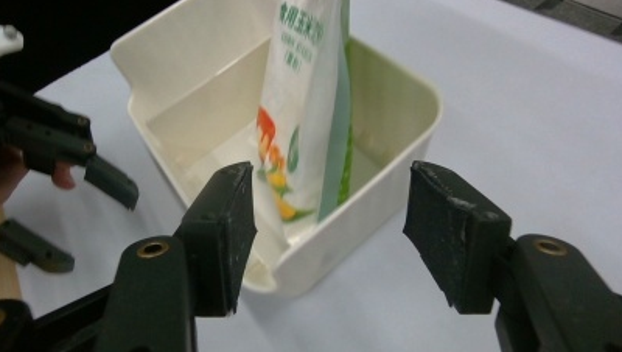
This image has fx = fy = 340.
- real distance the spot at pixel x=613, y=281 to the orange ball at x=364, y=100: No orange ball visible.
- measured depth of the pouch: 7 inches.
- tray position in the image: x=193, y=61
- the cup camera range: No cup visible.
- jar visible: No.
